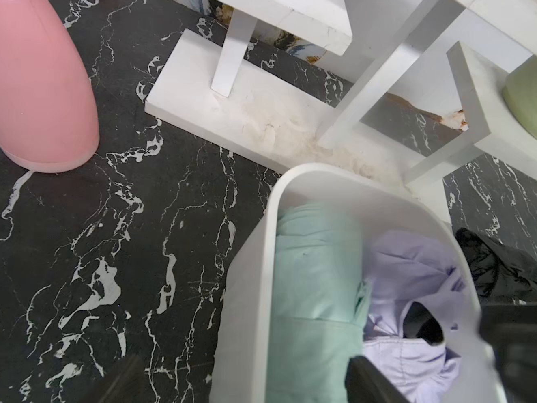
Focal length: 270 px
> In gripper-forward terms, how far away is the pink bottle located at [31, 87] from the tips?
Looks like 134 millimeters.
> For alignment with the pink bottle located at [31, 87], how much vertical motion in the tool frame does the gripper need?
It's 78 millimeters up.
> Determine if the pink bottle located at [31, 87] is positioned left of the end effector.
yes
